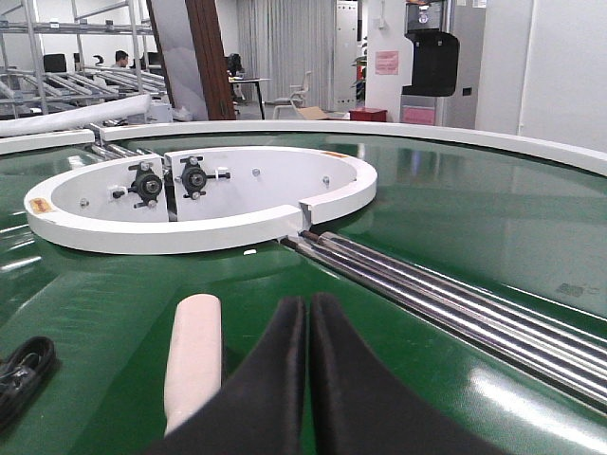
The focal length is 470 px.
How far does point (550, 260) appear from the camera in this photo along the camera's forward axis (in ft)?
1.988

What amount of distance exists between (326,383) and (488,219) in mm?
737

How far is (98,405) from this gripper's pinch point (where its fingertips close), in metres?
0.318

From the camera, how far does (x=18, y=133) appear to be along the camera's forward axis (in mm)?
1696

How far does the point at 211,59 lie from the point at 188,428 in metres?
2.082

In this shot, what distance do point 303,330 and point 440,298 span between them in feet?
1.455

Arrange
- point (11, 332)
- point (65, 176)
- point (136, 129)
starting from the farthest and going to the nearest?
point (136, 129) > point (65, 176) > point (11, 332)

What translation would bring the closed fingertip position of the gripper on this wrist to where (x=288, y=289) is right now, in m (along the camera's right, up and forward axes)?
(-0.018, -0.060, 0.422)

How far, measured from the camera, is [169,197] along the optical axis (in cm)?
111.4

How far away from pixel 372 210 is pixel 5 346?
561mm

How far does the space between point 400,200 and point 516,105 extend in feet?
9.369

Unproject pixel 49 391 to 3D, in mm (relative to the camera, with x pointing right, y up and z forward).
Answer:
(-208, -147, 386)

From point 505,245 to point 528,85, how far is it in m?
2.972

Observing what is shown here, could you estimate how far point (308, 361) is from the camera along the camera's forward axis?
0.356ft

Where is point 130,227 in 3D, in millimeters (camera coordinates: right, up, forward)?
(-235, -22, 636)

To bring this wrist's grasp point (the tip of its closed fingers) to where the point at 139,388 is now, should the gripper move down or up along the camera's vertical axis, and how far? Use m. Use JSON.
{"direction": "down", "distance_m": 0.114}

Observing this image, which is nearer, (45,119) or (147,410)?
(147,410)

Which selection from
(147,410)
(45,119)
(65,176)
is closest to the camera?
(147,410)

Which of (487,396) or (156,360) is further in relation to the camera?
(156,360)

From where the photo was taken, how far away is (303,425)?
1.126 feet

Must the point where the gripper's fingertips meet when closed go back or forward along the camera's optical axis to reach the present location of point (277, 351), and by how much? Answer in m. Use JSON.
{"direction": "back", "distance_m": 0.032}

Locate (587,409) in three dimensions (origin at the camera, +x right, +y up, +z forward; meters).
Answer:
(0.209, -0.147, 0.349)

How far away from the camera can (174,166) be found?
1106mm

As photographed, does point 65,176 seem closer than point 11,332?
No

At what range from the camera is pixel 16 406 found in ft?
1.180

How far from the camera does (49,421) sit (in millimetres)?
353

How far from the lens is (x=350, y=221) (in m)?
0.774
